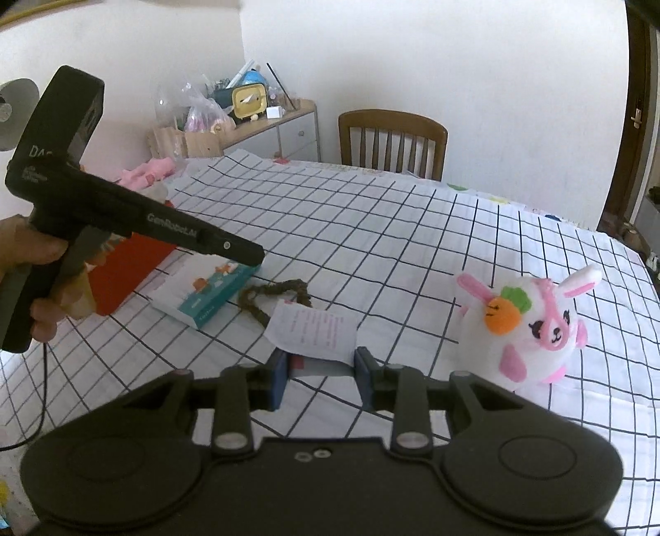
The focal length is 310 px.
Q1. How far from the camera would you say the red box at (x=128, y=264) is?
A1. Around 33.2cm.

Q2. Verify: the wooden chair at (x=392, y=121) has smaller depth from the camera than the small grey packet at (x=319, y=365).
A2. No

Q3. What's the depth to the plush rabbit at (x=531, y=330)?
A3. Somewhere near 16.6cm.

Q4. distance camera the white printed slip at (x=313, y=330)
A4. That's 12.7cm.

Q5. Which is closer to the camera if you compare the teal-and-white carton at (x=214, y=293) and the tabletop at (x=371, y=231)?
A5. Should be the teal-and-white carton.

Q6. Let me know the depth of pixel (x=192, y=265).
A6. I'd estimate 33.6cm.

